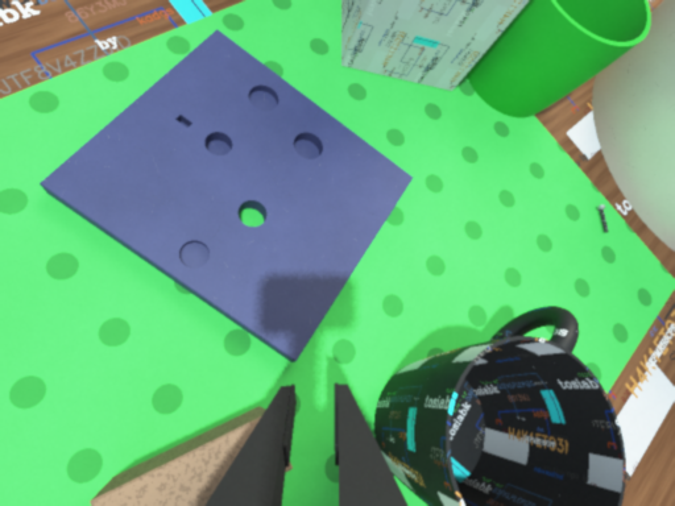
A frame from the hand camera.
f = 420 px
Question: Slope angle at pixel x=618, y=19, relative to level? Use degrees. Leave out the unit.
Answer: 89

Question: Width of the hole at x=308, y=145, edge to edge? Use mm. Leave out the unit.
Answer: 17

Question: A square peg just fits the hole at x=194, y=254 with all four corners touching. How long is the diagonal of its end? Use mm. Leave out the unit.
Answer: 14

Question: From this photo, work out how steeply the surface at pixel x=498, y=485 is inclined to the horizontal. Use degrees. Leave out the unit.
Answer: 84

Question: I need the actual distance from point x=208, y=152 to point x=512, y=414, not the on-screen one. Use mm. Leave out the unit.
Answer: 207

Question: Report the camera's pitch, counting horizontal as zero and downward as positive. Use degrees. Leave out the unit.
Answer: 66

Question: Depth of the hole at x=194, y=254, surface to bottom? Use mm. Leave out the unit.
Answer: 3

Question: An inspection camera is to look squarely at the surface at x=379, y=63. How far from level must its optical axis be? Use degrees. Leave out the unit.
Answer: 0

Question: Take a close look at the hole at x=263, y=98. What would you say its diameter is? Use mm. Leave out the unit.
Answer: 17

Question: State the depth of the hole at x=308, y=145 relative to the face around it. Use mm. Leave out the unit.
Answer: 8

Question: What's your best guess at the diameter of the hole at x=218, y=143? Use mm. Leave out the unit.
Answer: 14

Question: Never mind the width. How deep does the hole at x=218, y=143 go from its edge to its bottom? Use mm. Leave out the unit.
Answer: 9

